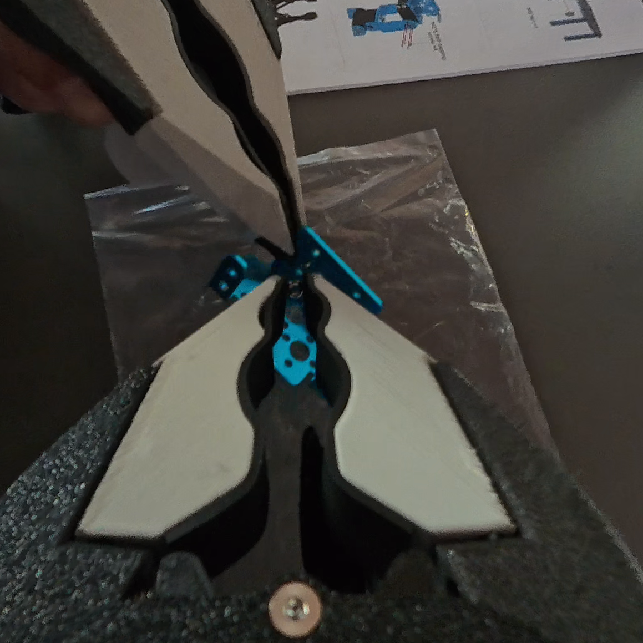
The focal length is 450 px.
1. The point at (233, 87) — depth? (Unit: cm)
Approximately 14.8 centimetres.
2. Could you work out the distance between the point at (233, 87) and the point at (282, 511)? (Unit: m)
Roughly 0.158 metres in a straight line.
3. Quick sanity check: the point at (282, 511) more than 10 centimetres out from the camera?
yep
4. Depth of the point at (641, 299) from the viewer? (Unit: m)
Roughly 0.223 metres from the viewpoint.
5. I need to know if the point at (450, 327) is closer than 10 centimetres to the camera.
nope
